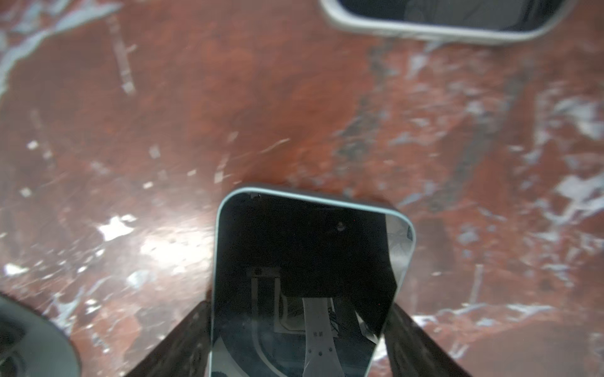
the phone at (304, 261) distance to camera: 8.5 centimeters
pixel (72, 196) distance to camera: 8.1 centimeters
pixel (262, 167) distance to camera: 7.9 centimeters
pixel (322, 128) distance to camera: 7.5 centimeters
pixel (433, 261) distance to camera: 9.2 centimeters
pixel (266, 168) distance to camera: 7.9 centimeters
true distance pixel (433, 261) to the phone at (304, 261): 5.6 centimeters
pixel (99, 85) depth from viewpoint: 7.1 centimeters
